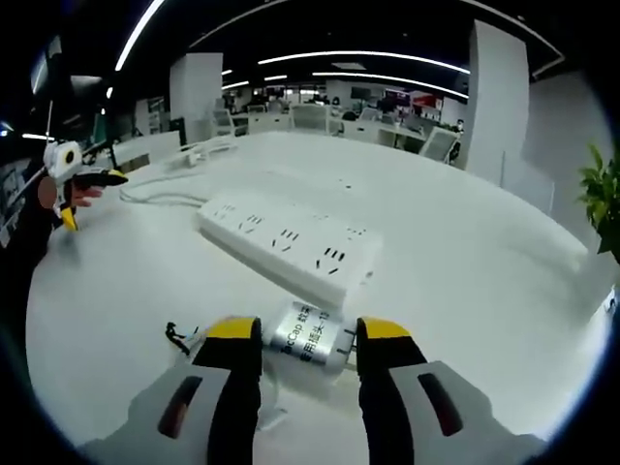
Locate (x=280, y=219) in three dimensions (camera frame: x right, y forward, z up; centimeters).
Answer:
(-2.8, 20.3, 1.2)

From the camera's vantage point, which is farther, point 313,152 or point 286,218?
point 313,152

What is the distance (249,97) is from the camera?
4.350 m

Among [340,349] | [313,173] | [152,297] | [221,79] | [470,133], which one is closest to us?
[340,349]

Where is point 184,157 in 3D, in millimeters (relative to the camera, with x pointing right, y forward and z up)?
(-341, 461, 203)

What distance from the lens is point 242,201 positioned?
231mm

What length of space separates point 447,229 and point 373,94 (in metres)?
5.135

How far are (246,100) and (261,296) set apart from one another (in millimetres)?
5600

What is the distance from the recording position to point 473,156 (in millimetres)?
1815

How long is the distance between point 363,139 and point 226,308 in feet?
7.557

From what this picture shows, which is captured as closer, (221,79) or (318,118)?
(318,118)

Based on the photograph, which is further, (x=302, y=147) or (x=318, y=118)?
(x=318, y=118)

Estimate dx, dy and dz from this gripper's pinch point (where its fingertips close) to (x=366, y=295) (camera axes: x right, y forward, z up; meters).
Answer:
(0.041, 0.046, -0.003)

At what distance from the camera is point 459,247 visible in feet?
0.796

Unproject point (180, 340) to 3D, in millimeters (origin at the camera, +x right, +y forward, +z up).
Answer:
(-90, 109, -77)

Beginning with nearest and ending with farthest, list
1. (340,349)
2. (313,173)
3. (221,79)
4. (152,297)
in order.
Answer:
(340,349), (152,297), (313,173), (221,79)

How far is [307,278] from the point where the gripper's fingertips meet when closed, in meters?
0.037

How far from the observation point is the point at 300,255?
16.7cm

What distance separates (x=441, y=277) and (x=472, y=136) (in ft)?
8.862

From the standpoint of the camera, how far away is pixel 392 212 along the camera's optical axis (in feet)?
1.040

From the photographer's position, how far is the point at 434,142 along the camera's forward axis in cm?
119.4

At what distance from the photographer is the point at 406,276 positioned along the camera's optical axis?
0.639 feet

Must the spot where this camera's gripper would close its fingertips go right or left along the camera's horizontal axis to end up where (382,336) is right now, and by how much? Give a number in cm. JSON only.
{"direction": "right", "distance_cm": 2.4}

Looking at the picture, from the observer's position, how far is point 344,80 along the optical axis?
3.989m

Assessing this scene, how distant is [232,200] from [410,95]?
17.731ft

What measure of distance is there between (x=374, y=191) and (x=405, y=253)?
0.632 ft

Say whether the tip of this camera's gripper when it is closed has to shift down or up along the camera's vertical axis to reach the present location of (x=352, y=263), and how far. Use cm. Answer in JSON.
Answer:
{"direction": "up", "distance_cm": 3.0}
